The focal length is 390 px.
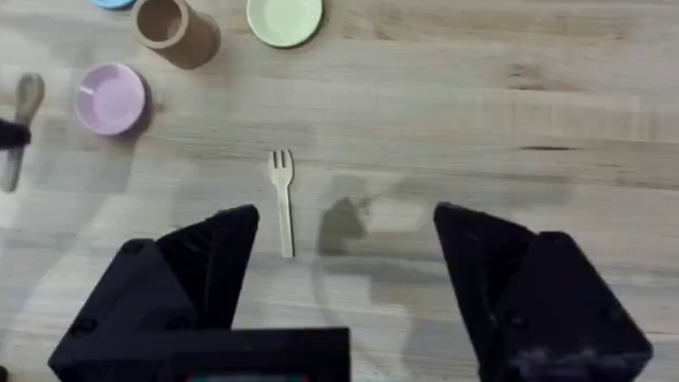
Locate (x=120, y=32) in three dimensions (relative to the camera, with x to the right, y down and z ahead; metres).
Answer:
(-0.242, -0.176, 0.431)

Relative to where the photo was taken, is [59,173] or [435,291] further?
[59,173]

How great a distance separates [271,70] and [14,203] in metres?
0.323

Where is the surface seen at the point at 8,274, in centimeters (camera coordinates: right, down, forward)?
(-36.6, 9.3, 43.6)

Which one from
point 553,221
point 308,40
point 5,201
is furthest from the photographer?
point 5,201

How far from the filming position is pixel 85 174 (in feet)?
1.412

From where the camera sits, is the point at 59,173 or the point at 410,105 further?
the point at 59,173

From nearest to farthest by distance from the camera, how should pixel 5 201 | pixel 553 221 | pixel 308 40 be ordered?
pixel 553 221 < pixel 308 40 < pixel 5 201

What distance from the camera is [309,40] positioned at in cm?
41.0

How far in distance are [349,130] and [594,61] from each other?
252 millimetres

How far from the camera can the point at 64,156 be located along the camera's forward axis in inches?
17.05

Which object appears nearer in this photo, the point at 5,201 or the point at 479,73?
the point at 479,73

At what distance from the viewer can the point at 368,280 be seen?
1.308 ft

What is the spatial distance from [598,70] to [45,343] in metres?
0.644

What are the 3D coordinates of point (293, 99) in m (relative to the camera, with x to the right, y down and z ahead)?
(-0.049, -0.096, 0.411)

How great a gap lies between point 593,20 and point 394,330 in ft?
1.208

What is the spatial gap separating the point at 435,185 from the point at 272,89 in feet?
0.646

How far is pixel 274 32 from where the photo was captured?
0.409 metres

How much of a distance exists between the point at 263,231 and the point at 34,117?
0.290m

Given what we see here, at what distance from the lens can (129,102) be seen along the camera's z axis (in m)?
0.425

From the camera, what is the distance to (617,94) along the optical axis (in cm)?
38.0

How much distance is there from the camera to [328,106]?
0.407 m

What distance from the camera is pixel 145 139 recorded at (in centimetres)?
42.5
